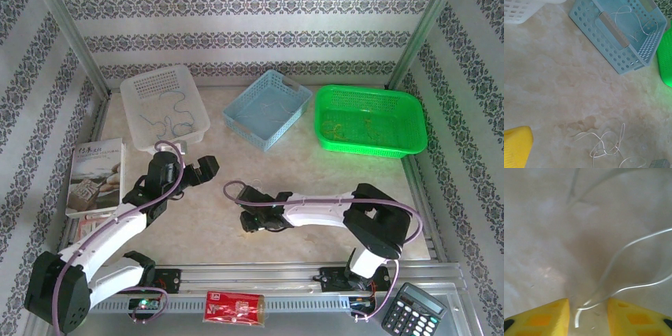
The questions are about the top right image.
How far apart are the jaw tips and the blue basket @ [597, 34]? About 10.3in from the blue basket @ [597, 34].
